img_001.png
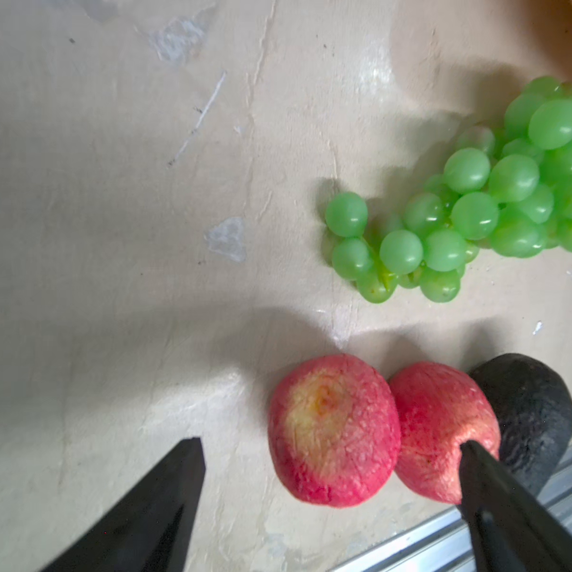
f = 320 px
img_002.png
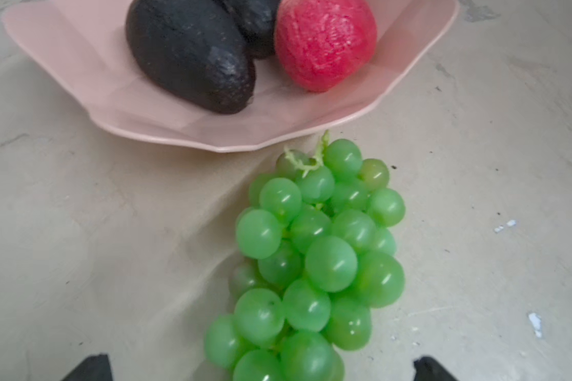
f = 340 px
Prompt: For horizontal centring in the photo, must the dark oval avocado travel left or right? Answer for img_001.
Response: Left

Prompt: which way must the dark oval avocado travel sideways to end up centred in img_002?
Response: Right

